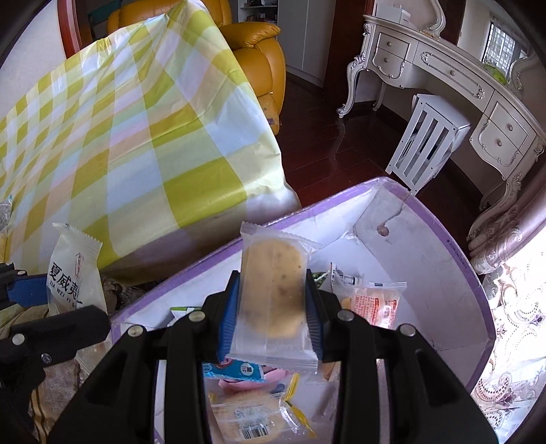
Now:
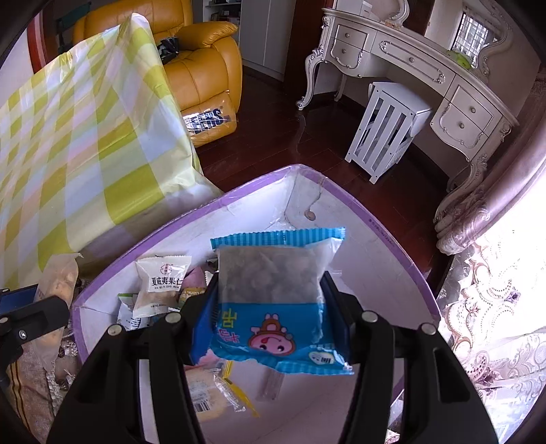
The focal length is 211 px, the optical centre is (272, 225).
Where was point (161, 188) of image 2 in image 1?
[246, 188]
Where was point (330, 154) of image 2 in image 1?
[371, 165]
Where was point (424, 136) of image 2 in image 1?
[461, 152]
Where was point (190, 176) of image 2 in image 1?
[278, 177]
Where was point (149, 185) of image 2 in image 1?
[230, 184]
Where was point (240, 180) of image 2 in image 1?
hidden
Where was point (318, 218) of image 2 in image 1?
[391, 233]
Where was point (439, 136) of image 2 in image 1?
[478, 153]
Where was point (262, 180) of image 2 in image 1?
[352, 191]
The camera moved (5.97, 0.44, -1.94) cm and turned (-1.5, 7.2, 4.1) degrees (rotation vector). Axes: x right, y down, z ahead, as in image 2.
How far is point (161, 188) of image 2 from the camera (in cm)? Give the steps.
Match in image 1: (246, 188)
Lens distortion: too large to triangulate
Estimated depth ~ 17.2 cm
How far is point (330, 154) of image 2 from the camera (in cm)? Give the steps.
Match in image 1: (371, 165)
Lens distortion: too large to triangulate
Estimated depth ~ 112.5 cm
